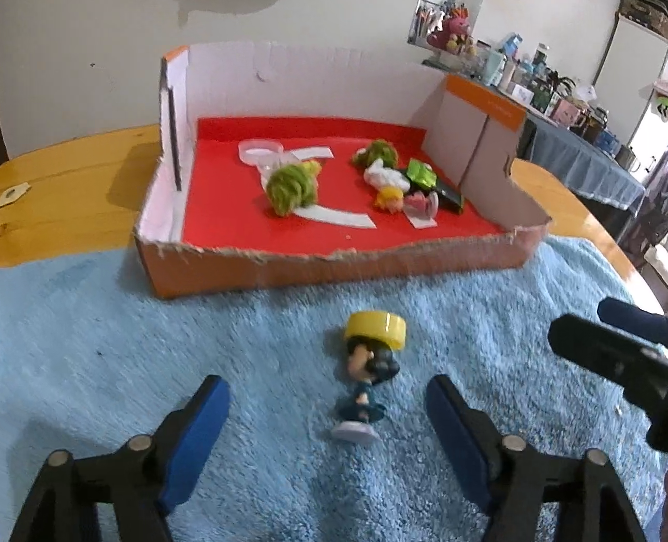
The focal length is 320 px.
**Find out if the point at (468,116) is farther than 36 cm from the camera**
nope

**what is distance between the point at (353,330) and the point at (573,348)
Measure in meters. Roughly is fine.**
~0.10 m

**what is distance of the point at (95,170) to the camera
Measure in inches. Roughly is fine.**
Somewhere near 10 in.

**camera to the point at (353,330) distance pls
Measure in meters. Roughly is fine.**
Estimated at 0.15 m.

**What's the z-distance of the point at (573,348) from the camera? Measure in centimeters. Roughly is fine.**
Around 10 cm.

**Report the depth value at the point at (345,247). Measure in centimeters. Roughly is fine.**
About 20 cm.

